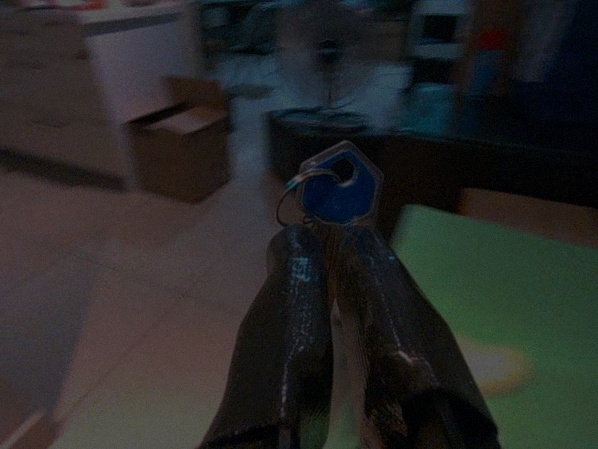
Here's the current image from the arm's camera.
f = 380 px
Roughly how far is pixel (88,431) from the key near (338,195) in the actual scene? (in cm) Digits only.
99.6

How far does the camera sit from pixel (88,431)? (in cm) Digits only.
84.1

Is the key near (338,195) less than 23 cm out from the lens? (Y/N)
Y

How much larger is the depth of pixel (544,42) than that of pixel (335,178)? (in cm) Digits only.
74.5

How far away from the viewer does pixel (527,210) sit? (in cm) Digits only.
78.4

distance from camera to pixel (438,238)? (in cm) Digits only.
50.1

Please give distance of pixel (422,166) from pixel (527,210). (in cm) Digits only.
23.6

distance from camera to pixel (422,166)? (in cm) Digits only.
88.0

